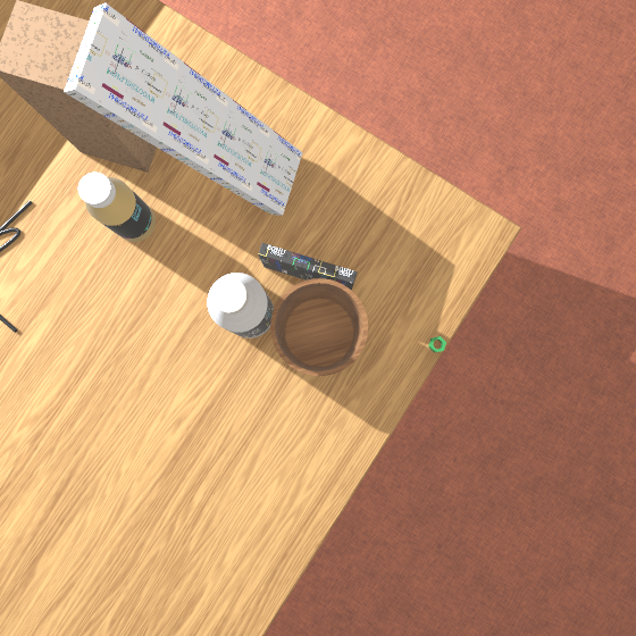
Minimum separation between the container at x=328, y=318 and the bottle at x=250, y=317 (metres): 0.005 meters
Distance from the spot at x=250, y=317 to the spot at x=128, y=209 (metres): 0.168 meters
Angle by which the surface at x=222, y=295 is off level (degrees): 0°
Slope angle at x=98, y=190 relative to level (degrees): 0°
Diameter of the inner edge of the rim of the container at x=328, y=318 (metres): 0.085 meters
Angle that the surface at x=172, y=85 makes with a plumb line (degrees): 40°
